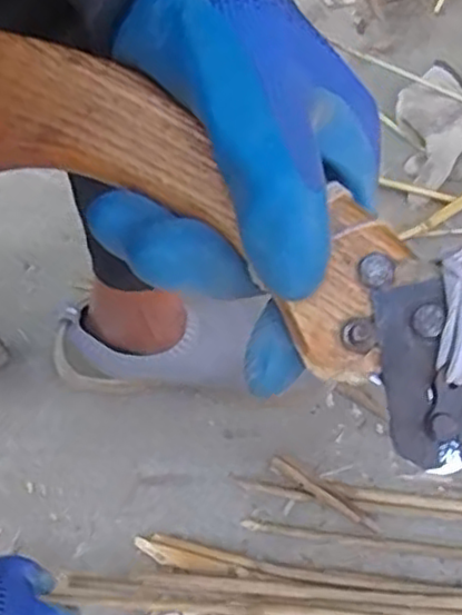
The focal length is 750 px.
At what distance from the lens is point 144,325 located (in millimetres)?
641

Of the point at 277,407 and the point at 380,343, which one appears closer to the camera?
the point at 380,343

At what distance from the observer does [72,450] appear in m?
0.733

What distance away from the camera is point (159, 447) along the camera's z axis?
0.724 m

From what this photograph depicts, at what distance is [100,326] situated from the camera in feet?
2.192

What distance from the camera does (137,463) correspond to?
2.362 ft

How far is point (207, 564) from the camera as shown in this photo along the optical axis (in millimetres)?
655

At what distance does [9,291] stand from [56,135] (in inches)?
23.32

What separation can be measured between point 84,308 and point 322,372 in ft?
1.568

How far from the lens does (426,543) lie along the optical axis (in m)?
0.653

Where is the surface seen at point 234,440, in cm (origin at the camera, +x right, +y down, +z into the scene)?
(0.4, 12.9, 71.6)

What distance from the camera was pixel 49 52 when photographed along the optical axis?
248 mm

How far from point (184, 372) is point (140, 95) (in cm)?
45.3

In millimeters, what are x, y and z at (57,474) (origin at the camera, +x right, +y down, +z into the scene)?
(-163, 160, 728)

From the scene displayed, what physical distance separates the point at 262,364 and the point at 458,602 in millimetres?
471

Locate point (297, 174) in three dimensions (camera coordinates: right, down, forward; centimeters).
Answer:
(1.8, -3.6, 20.2)

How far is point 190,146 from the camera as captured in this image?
235mm

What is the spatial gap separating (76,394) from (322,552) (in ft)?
0.927

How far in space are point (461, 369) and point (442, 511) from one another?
0.502 meters
